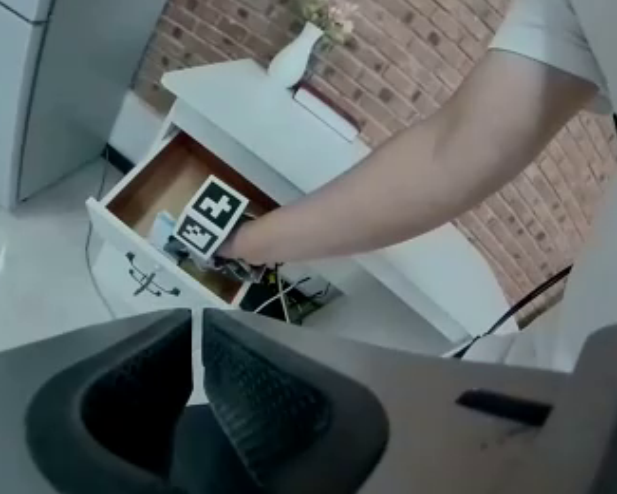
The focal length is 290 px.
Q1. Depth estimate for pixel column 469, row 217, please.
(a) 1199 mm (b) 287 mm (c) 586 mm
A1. a

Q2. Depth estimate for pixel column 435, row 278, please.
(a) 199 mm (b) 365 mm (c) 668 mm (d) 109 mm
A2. c

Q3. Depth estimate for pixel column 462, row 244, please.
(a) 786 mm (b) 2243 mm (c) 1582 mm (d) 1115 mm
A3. d

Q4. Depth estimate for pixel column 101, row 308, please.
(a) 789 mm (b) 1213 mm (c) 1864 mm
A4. a

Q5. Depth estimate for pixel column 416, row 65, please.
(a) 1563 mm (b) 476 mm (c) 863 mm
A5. c

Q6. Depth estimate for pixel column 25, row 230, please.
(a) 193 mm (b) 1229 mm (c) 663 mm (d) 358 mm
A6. c

